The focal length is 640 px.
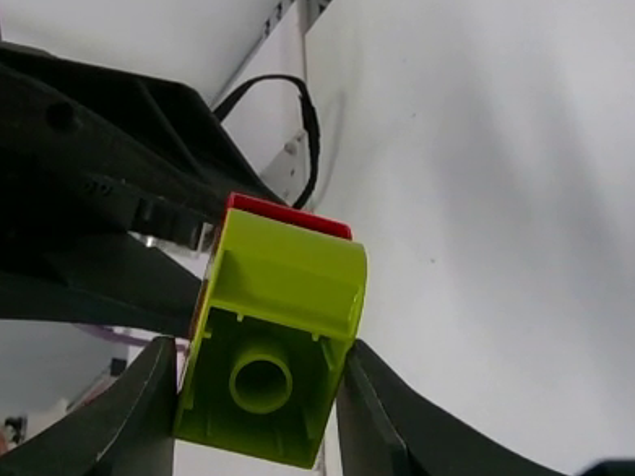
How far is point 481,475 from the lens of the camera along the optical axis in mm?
71

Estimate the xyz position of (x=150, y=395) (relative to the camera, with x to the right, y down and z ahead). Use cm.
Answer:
(-2.8, 2.6, 10.4)

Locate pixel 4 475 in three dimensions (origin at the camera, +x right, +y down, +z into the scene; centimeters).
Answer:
(-3.6, 2.7, 6.9)

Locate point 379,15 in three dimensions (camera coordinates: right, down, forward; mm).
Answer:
(55, -202, 592)

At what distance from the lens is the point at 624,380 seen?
11.97 inches

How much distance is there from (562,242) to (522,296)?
3.8 centimetres

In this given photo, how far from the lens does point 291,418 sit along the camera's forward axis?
0.139 m

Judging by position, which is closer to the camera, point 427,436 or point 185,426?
point 427,436

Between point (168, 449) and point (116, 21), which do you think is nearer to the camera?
point (168, 449)

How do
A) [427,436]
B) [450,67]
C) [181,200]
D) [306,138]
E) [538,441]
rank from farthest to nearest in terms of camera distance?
[306,138] → [450,67] → [538,441] → [181,200] → [427,436]

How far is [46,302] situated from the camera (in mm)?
192

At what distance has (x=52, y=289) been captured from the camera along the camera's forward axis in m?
0.191

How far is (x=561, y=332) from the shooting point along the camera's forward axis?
34.1 centimetres

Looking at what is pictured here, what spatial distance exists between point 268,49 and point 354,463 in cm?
71.6

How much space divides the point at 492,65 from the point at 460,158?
0.065 metres

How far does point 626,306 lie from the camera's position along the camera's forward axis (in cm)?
31.4

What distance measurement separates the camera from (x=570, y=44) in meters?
0.388

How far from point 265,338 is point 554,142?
29.4 cm

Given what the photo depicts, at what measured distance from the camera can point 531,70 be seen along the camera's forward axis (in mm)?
410

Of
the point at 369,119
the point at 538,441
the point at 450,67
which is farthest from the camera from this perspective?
the point at 369,119

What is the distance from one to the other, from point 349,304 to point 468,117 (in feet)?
1.137

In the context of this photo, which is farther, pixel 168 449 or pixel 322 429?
pixel 322 429

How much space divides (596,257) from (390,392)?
263 mm
